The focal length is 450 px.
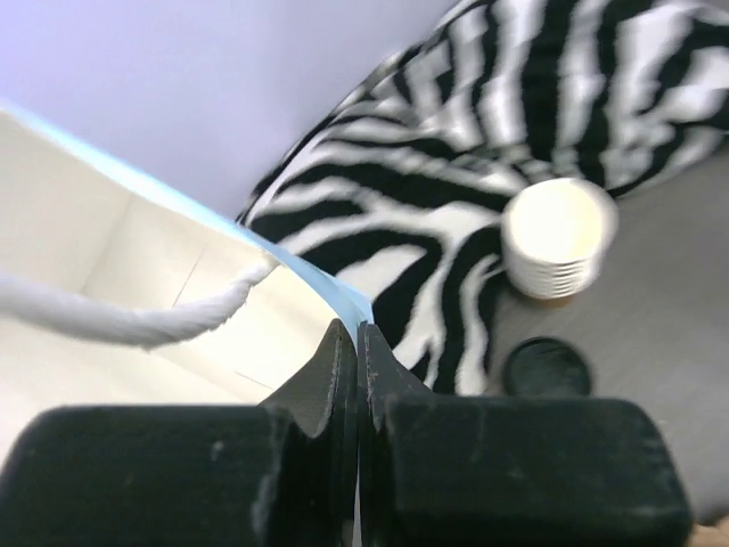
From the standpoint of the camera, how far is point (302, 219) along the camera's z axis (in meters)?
0.55

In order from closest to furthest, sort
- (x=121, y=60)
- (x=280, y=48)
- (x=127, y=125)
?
(x=121, y=60) < (x=127, y=125) < (x=280, y=48)

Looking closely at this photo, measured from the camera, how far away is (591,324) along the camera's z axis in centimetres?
54.2

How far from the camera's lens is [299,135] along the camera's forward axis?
618mm

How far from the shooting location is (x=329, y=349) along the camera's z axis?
4.50 inches

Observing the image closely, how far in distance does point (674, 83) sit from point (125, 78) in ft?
1.91

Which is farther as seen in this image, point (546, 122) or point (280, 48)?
point (280, 48)

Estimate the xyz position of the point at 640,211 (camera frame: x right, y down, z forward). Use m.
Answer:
(0.356, -0.083, 0.573)

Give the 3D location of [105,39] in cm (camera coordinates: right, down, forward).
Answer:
(-24.5, -22.3, 41.6)

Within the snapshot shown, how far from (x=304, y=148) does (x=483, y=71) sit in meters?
0.25

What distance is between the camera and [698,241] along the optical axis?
1.756 ft

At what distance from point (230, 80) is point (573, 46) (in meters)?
0.39

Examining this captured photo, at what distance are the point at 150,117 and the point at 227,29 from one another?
0.13m

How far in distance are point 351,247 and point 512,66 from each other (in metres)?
0.27

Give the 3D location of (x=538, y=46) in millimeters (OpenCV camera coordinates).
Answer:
(197, -262, 505)

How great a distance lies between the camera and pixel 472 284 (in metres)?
0.51

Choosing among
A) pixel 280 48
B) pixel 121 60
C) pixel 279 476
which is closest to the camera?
pixel 279 476

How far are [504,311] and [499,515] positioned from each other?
58.3 cm

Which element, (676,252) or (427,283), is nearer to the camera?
(427,283)

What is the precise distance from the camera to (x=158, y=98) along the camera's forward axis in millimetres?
478

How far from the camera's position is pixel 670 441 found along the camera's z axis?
470mm

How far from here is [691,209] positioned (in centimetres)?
55.2

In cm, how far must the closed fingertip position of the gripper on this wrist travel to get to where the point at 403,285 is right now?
35.1

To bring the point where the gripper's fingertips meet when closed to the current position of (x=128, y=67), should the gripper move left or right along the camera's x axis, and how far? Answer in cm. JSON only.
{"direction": "left", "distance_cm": 23.4}

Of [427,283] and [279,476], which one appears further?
[427,283]

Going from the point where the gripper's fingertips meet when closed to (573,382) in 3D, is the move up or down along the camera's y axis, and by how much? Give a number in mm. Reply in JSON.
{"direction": "down", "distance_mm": 85}

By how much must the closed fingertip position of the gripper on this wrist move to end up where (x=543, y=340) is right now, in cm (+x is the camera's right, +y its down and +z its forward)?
(18.9, 4.9, 31.4)
